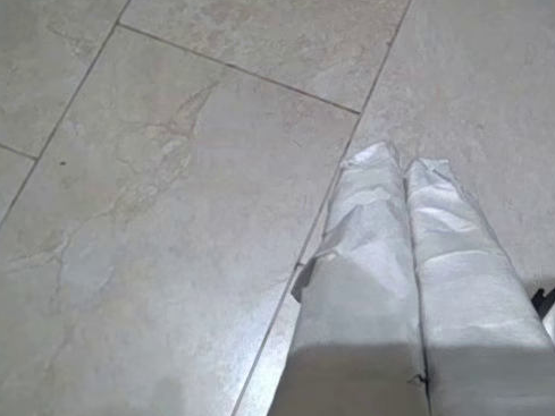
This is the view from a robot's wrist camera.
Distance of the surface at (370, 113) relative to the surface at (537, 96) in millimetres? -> 214 mm.
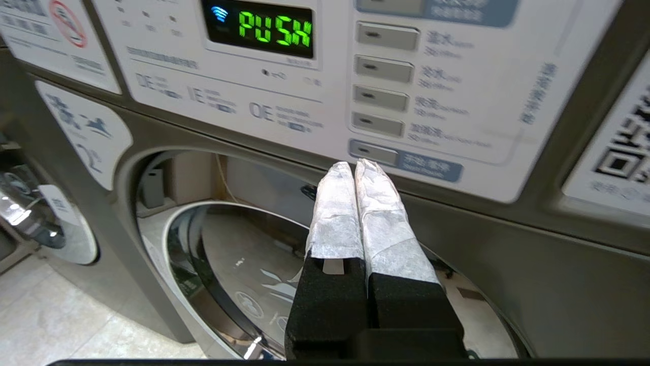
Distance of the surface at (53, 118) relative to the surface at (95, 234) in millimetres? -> 308 mm.
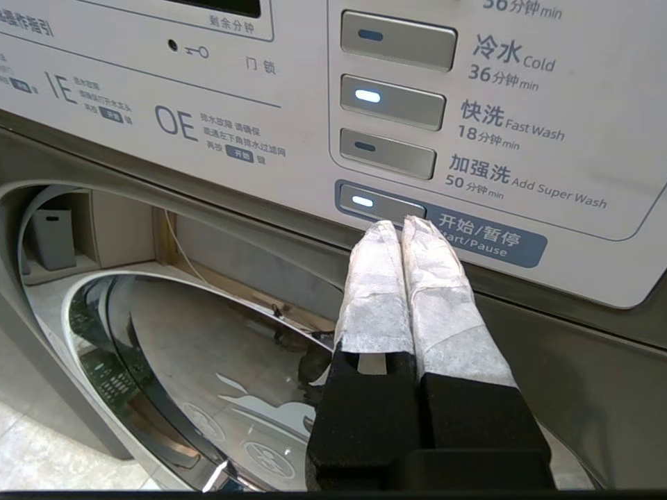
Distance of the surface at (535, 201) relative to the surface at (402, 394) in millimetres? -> 80 mm.
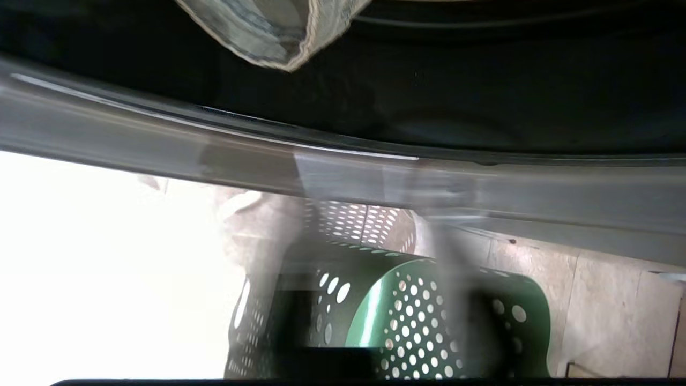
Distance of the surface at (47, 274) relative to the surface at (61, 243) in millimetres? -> 44 mm.
